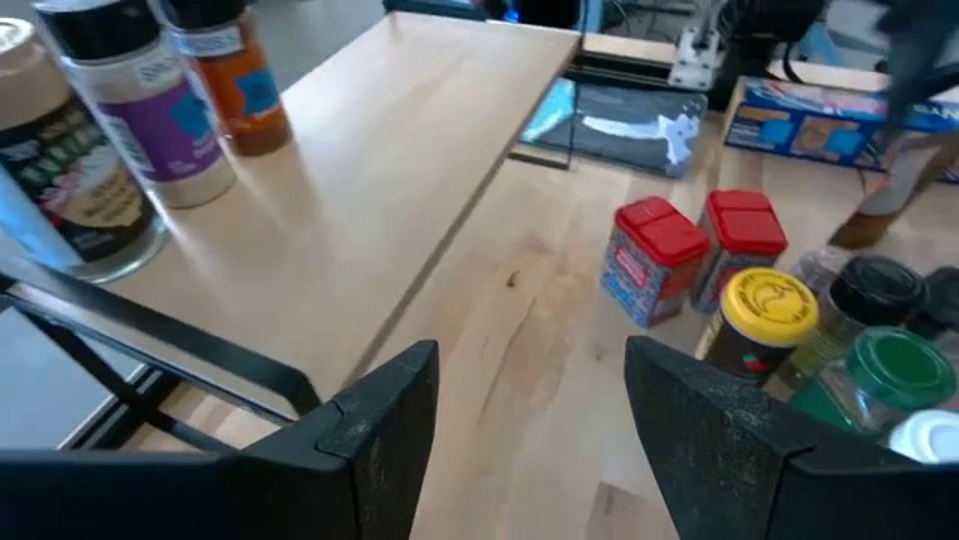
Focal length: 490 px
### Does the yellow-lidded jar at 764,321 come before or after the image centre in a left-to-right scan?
after

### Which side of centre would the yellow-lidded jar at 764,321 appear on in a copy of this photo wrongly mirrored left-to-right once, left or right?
left

